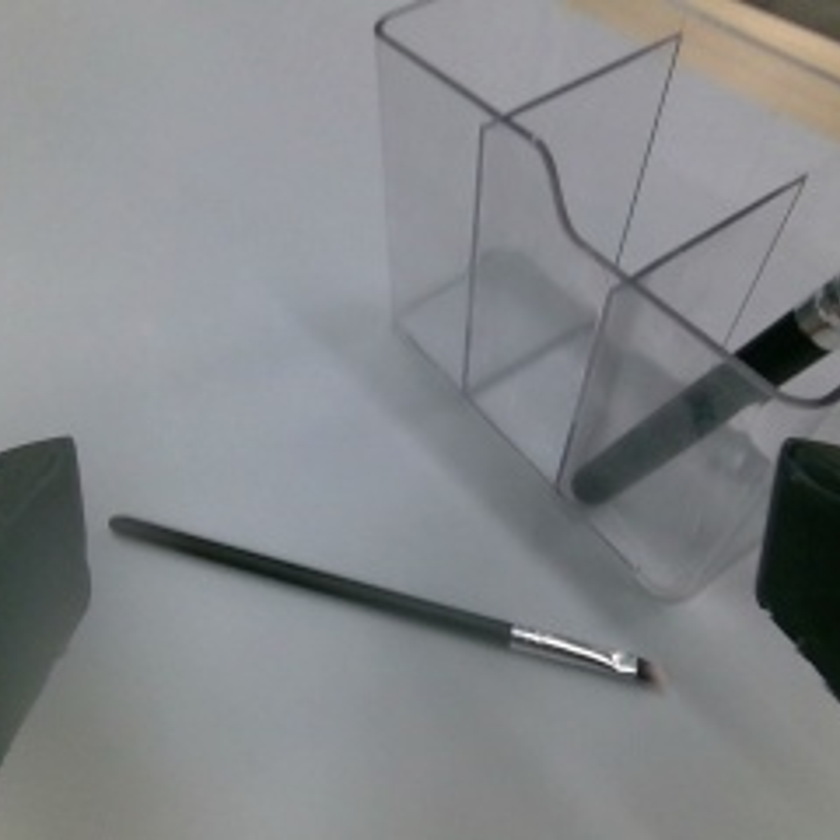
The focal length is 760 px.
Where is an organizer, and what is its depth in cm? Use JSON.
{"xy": [649, 180], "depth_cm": 20.5}
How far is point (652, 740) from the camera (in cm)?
17.5
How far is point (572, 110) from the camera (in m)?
0.170
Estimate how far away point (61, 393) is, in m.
0.249
